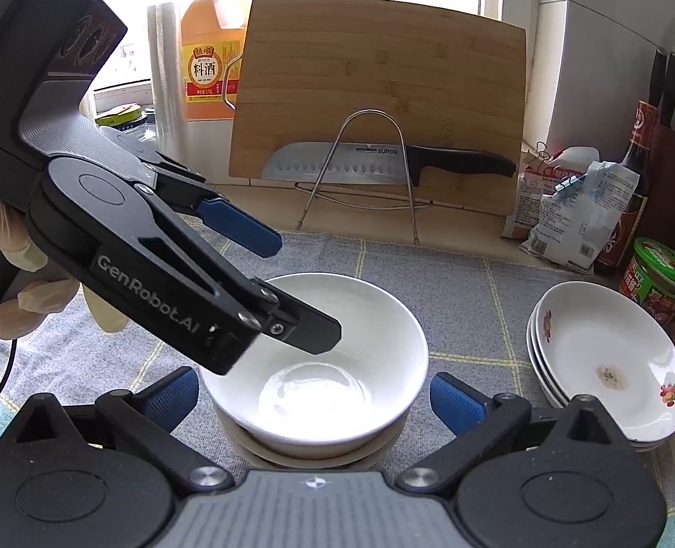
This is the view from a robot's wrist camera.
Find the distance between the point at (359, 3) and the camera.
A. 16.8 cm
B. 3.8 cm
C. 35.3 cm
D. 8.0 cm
C.
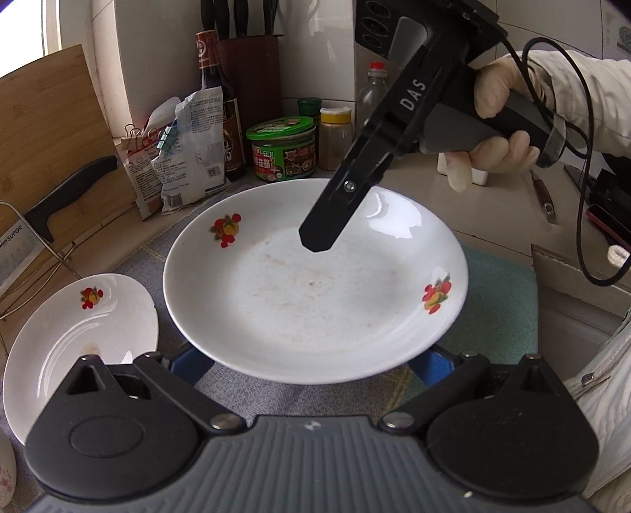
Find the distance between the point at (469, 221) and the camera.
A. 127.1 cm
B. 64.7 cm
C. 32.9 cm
C.
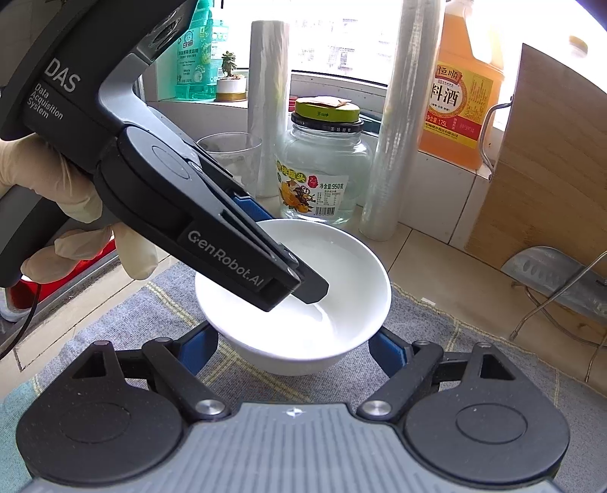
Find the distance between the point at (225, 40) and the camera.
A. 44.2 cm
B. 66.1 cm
A.
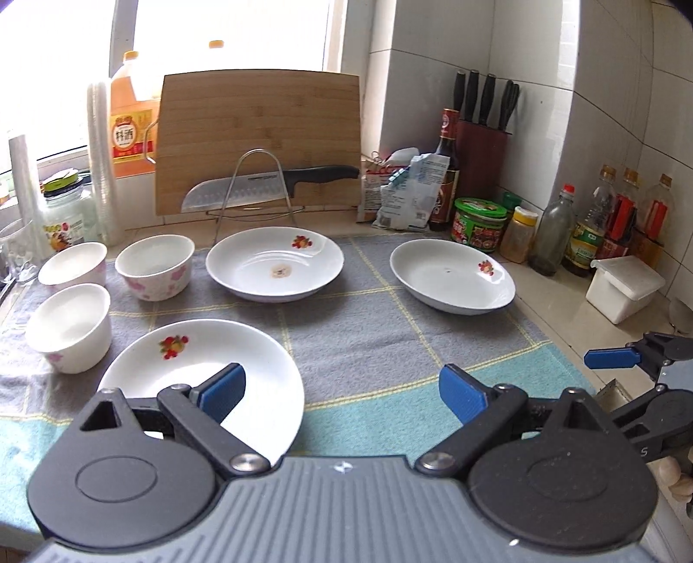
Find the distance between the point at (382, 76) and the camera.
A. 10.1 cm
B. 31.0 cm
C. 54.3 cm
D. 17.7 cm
C.
